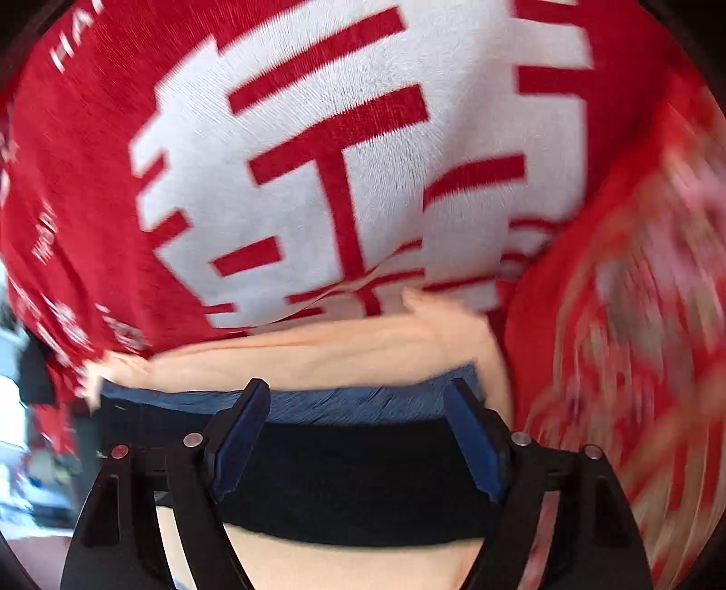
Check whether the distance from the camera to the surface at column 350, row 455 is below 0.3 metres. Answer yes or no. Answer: Yes
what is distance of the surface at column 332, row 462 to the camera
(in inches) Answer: 9.2 inches from the camera.
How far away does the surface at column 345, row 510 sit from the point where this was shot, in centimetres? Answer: Roughly 20.7 centimetres from the viewpoint.
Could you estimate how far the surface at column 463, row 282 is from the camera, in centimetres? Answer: Somewhere near 22.0 centimetres.
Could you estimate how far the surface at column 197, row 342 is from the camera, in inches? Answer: I'd estimate 13.0 inches.
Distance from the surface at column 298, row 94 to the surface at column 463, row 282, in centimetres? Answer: It comes to 18.5 centimetres.
